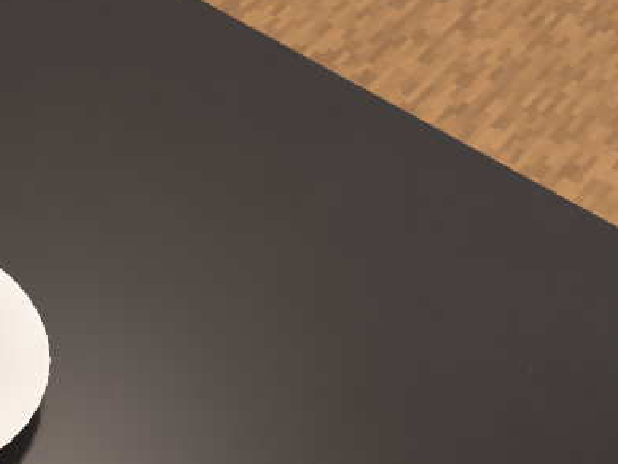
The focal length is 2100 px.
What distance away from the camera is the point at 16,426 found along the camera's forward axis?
1118mm

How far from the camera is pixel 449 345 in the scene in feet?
4.13

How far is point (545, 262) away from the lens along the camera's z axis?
52.22 inches

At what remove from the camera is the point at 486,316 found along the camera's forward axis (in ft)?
4.20
